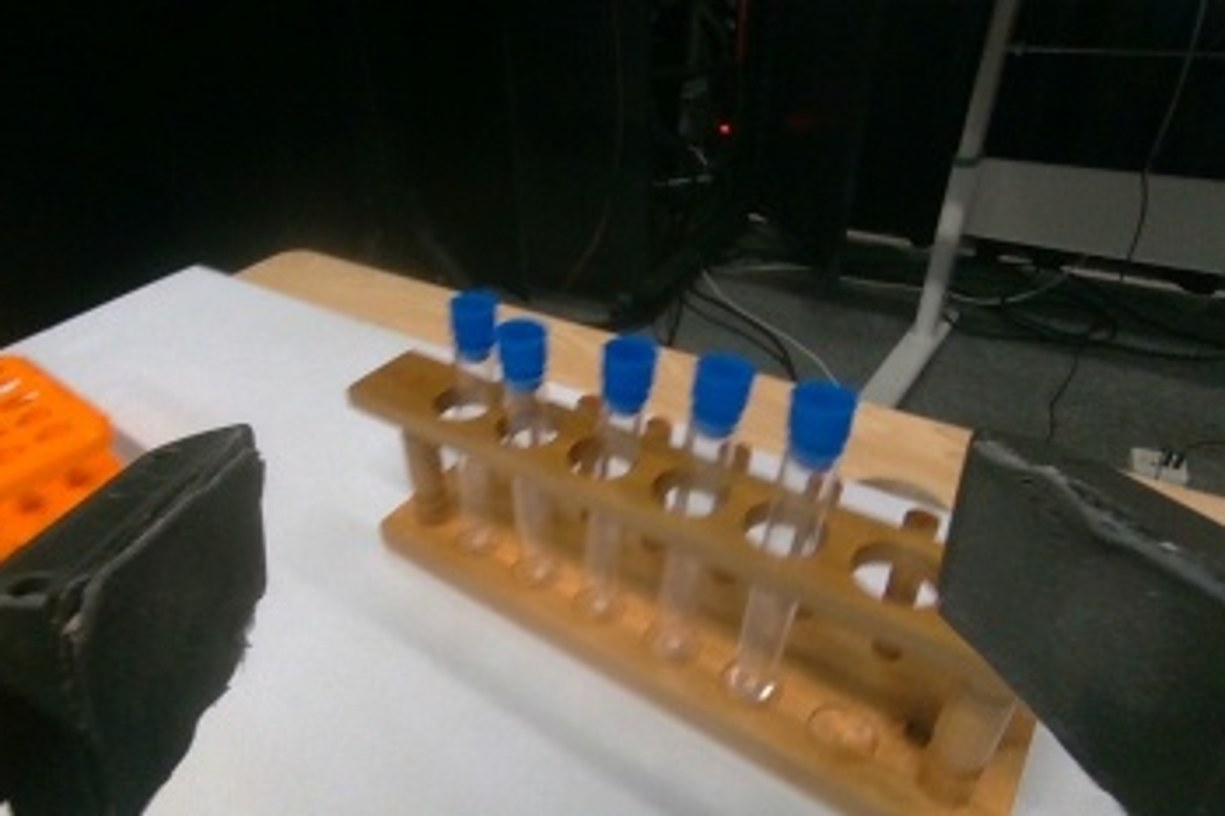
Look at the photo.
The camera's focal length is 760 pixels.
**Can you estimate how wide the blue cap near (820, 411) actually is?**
Width-wise, the blue cap near (820, 411) comes in at 1.4 centimeters.

